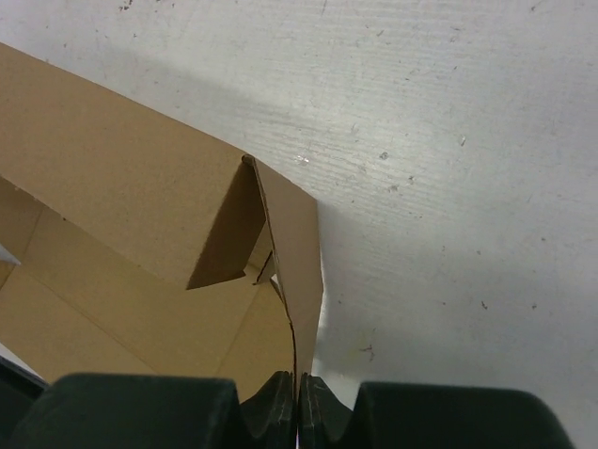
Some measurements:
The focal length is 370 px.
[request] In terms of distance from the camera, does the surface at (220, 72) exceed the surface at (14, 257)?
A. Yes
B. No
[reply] B
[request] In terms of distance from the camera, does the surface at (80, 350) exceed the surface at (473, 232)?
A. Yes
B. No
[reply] A
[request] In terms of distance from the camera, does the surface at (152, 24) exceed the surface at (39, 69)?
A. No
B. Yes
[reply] B
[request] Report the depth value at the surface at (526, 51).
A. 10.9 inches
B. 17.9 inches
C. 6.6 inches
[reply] C
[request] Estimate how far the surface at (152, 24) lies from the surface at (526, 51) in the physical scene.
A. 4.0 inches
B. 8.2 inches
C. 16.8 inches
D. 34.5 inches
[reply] B
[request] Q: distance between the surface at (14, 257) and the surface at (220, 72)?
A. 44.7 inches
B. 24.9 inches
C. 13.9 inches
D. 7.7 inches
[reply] D
